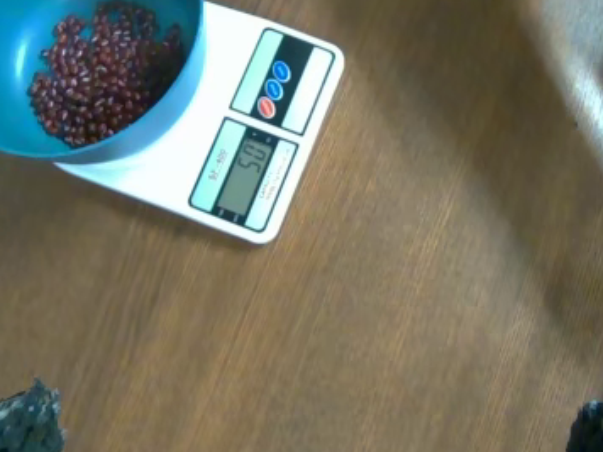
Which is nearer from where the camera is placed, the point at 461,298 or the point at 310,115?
the point at 461,298

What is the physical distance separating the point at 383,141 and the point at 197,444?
9.51 inches

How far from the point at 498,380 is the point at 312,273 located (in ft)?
0.459

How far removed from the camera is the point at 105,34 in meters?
0.387

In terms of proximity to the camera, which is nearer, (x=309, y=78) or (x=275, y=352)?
(x=275, y=352)

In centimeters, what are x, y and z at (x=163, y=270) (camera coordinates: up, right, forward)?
(-3.1, -9.6, 38.8)

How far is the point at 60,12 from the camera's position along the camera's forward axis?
39.1 cm

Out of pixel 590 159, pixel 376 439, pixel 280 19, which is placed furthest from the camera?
pixel 280 19

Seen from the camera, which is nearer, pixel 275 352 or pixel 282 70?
pixel 275 352

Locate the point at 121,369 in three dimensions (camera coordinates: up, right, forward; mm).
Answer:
(-98, -122, 376)

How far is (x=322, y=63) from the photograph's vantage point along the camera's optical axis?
1.289 feet

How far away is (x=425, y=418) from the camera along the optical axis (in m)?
0.347

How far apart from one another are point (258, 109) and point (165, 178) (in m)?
0.080

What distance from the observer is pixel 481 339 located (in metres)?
0.354

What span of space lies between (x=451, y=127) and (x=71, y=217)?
0.281 m

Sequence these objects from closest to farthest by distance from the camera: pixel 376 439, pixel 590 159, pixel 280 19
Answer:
pixel 376 439
pixel 590 159
pixel 280 19

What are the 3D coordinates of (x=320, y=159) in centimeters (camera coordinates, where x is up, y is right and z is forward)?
(4.7, 1.4, 39.4)

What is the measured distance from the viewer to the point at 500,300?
0.359 meters

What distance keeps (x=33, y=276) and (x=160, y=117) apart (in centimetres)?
16.5

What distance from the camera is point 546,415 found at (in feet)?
1.114

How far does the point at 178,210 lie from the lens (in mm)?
374

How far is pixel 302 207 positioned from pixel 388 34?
147 millimetres

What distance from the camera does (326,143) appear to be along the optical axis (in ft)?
1.301
